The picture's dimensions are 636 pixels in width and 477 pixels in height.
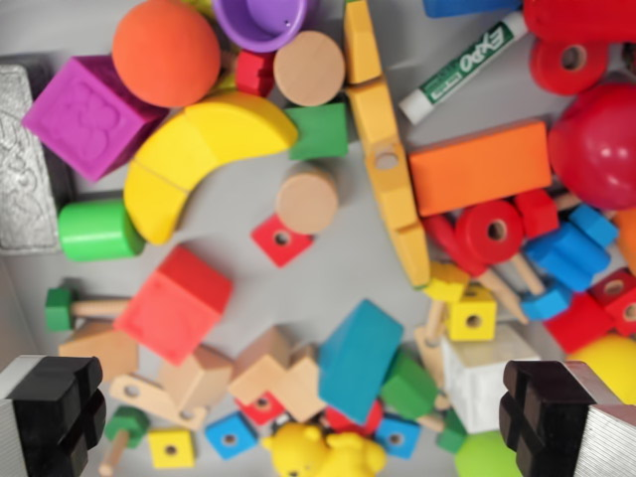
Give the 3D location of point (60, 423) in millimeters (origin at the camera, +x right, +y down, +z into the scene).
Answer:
(-47, 30, 96)

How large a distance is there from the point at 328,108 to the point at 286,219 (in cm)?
7.2

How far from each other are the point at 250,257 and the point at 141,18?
174 millimetres

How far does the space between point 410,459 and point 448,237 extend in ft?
0.689

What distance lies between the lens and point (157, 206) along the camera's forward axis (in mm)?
352

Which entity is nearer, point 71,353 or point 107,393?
point 71,353

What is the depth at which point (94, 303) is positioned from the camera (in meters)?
0.396

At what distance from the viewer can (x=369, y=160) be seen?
1.137ft

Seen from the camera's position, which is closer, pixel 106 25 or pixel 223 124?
pixel 223 124

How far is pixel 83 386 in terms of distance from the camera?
0.106 m

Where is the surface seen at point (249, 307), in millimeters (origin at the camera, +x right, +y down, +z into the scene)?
(-59, 43, 408)

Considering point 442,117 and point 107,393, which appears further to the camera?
point 107,393

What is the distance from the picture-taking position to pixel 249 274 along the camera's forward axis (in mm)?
398

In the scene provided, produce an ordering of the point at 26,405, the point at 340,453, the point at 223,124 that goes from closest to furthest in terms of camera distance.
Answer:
the point at 26,405
the point at 223,124
the point at 340,453

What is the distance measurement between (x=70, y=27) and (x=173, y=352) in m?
0.216

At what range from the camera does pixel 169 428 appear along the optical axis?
45.2 centimetres

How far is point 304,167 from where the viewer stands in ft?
1.149

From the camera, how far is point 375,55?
301mm

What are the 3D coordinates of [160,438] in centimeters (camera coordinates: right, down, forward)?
(-13.7, 15.3, 44.8)

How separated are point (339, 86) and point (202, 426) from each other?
0.991ft

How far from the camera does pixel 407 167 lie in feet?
1.185

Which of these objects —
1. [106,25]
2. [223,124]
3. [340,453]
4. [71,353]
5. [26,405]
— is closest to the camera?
[26,405]

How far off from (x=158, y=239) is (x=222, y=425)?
6.57 inches
